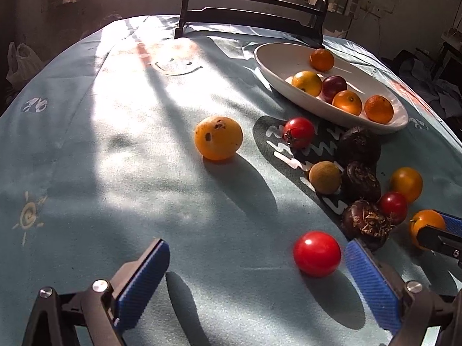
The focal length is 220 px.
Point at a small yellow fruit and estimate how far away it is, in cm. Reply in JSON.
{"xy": [324, 175], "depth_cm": 17.4}
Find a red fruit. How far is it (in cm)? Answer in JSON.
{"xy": [392, 203], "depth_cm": 16.4}
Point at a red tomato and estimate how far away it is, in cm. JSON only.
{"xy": [315, 251], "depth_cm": 12.5}
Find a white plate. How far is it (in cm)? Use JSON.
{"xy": [279, 61], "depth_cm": 33.8}
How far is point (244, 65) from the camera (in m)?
0.327
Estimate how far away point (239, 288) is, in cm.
12.3
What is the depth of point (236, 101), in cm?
24.7
